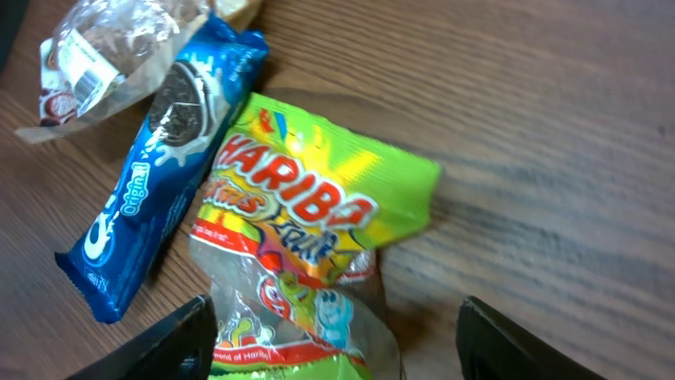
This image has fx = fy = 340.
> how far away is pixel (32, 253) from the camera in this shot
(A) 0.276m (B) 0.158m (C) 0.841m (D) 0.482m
A
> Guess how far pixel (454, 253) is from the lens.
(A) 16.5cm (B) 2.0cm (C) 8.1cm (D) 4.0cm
A
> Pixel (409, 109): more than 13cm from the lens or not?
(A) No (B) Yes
B
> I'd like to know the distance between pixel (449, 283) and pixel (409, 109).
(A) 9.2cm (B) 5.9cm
A
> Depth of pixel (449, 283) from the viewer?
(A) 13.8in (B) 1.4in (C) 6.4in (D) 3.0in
C
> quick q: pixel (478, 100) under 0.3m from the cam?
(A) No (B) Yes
B
